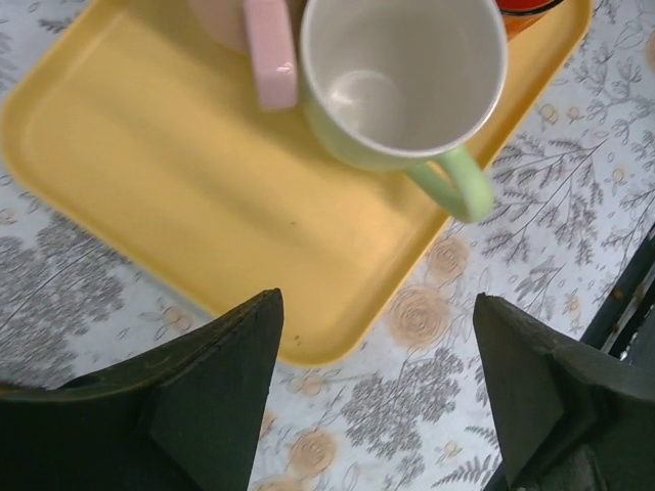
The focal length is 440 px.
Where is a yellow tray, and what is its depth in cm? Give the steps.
Position in the image: (200, 179)
Endpoints: (49, 52), (386, 302)
Apparent size = √((386 - 49)² + (302 - 52)²) = 420 px
Actual size ≈ 22.2 cm
Depth = focal length × actual size / apparent size = 440 × 22.2 / 420 = 23.3 cm
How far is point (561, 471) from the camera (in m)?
0.080
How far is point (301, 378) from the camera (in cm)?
26.7
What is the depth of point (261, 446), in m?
0.263
